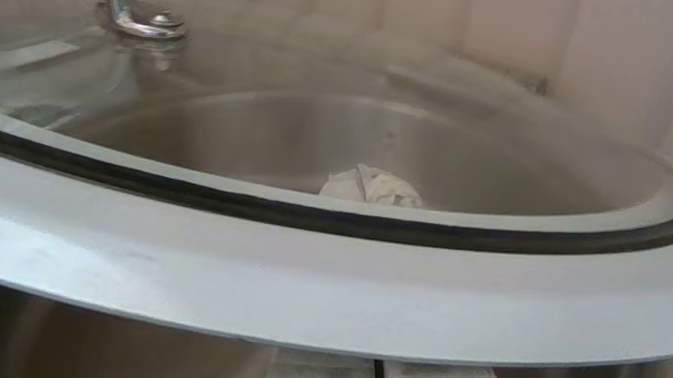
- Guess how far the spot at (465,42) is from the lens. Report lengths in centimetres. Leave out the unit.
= 40.2
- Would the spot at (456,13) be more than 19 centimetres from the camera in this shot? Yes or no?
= Yes.
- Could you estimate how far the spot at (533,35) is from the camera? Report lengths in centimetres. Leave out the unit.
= 36.6
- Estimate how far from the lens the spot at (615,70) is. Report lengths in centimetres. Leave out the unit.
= 34.0
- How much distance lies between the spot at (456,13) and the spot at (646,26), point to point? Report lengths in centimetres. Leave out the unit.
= 12.7
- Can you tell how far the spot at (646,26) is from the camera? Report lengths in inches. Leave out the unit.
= 12.5
